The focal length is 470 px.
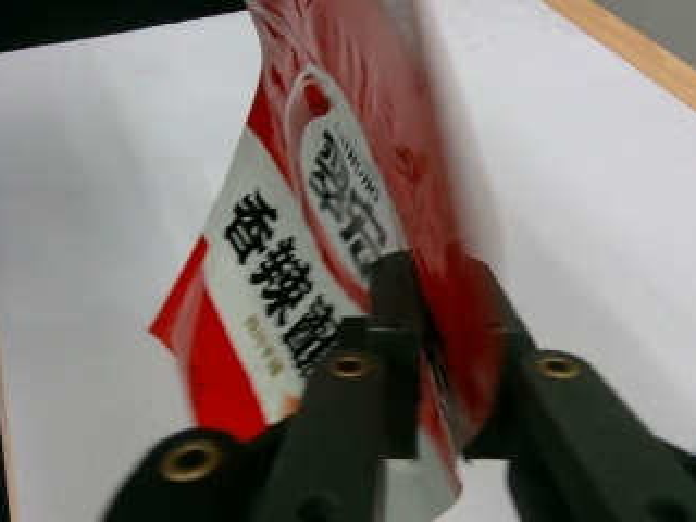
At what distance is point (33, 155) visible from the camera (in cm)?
33.2

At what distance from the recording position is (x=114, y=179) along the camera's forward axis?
0.319m

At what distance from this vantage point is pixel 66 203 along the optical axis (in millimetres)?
307

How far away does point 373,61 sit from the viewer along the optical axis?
0.283 ft

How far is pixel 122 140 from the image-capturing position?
13.46 inches

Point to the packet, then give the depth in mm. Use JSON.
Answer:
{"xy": [296, 251], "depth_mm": 163}

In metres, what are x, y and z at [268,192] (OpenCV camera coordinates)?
(-0.028, -0.024, 0.170)

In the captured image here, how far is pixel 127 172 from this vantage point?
12.71 inches

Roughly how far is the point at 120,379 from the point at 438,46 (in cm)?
35.6

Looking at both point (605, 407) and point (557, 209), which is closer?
point (605, 407)

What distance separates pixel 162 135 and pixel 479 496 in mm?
304

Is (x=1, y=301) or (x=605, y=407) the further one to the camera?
(x=1, y=301)

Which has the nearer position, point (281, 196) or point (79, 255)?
point (281, 196)

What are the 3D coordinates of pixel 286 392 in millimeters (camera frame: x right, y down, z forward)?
(-22, 47, 170)

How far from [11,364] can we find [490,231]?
0.877ft

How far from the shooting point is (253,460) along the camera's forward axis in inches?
2.47

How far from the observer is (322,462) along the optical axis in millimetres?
54
